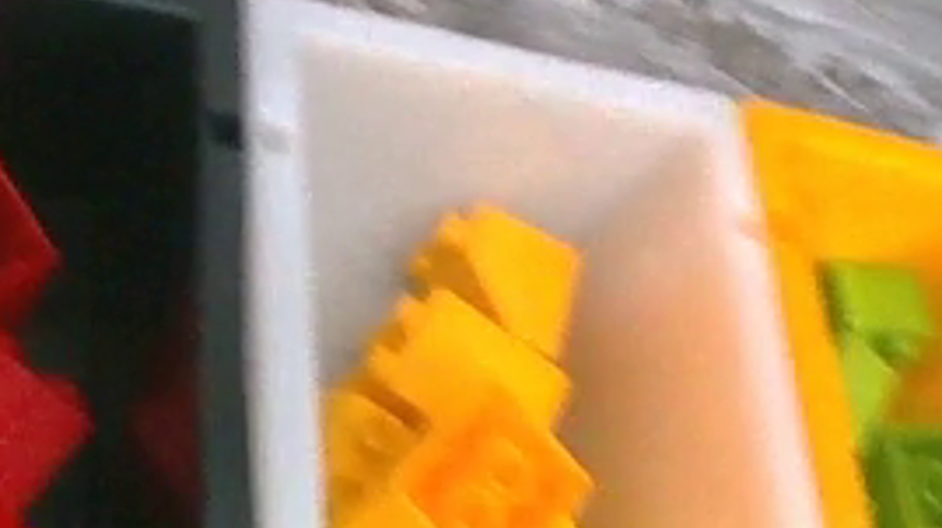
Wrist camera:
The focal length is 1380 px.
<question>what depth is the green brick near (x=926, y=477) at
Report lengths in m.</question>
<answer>Looks like 0.373 m.</answer>
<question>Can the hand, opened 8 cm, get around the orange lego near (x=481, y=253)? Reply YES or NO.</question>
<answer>YES</answer>
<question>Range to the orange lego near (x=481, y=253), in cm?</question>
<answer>About 32.8 cm.</answer>
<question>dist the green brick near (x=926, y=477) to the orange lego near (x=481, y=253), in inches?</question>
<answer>It's about 5.7 in.</answer>
